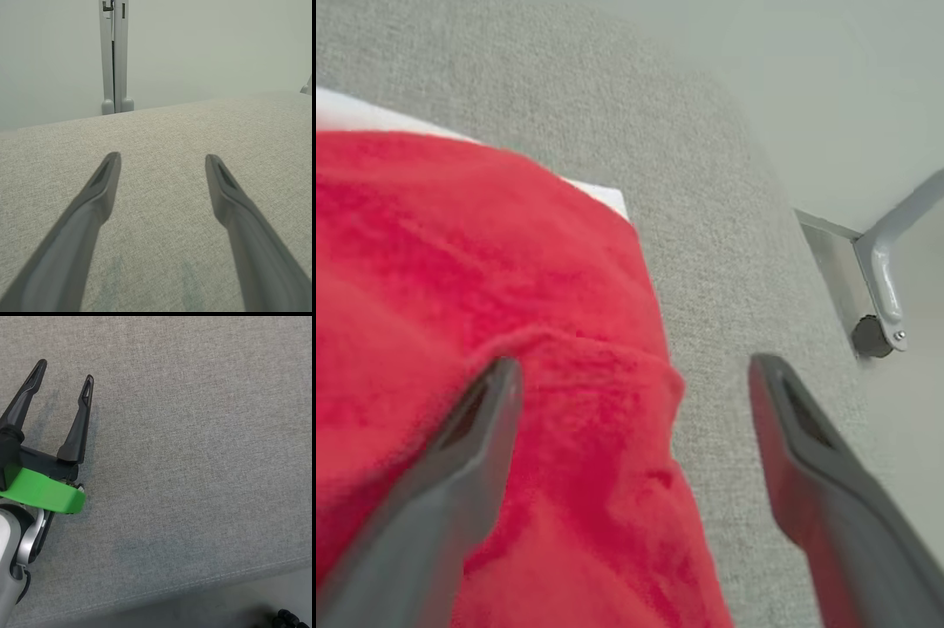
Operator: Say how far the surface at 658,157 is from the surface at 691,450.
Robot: About 12.6 cm.
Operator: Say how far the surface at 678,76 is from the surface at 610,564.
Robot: About 24.3 cm.
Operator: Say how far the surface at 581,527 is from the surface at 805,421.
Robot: About 5.6 cm.
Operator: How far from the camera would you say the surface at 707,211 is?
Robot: About 23.6 cm.
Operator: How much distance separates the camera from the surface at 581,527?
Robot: About 12.1 cm.
